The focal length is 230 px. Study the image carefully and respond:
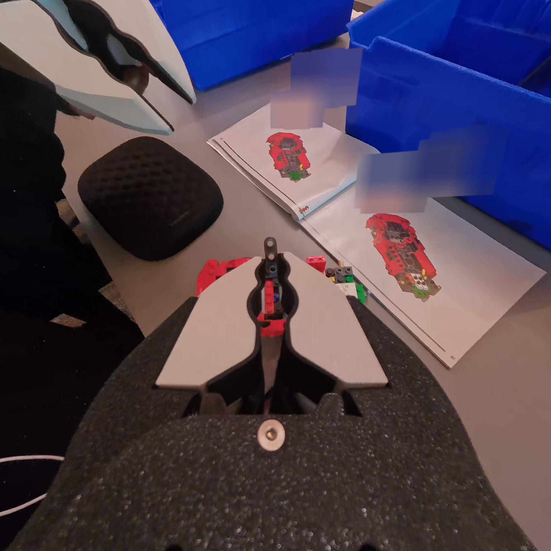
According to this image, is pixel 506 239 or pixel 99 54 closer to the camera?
pixel 99 54

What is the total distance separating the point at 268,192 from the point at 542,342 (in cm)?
27.9

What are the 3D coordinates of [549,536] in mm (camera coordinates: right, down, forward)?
(168, 160, 142)

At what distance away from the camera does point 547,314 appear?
19.1 centimetres

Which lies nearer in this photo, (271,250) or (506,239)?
(271,250)

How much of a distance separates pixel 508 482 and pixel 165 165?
416 mm

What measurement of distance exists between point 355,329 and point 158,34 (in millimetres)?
182

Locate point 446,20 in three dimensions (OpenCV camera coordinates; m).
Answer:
(0.212, -0.317, 0.287)

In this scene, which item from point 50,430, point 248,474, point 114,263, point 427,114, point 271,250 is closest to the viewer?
point 248,474

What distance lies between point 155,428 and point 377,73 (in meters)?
0.305

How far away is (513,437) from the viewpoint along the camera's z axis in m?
0.162

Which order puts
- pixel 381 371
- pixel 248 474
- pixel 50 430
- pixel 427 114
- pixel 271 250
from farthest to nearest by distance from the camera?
pixel 427 114 > pixel 50 430 > pixel 271 250 > pixel 381 371 > pixel 248 474

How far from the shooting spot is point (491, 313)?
19.5cm

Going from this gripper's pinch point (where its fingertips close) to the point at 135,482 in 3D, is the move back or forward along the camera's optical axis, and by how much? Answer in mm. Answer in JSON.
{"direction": "back", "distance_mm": 101}

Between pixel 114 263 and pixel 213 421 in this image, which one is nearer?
pixel 213 421

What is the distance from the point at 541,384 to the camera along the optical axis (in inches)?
6.81

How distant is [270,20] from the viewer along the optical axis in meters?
0.323

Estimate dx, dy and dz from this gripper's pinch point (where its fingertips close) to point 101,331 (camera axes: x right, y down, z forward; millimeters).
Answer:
(-174, 66, 89)

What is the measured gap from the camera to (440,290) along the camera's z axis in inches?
8.15

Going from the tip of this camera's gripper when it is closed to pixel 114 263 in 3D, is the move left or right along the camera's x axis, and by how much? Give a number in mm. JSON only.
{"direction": "left", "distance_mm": 175}

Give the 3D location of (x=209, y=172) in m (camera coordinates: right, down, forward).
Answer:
(-0.084, -0.130, 0.294)

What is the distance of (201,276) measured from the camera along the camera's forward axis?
200mm

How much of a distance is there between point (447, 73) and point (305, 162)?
141 millimetres

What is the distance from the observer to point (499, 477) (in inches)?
6.09

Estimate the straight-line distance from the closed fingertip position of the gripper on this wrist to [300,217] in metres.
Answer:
0.116

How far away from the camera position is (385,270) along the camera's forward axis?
0.219 metres

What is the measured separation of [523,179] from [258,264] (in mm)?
233
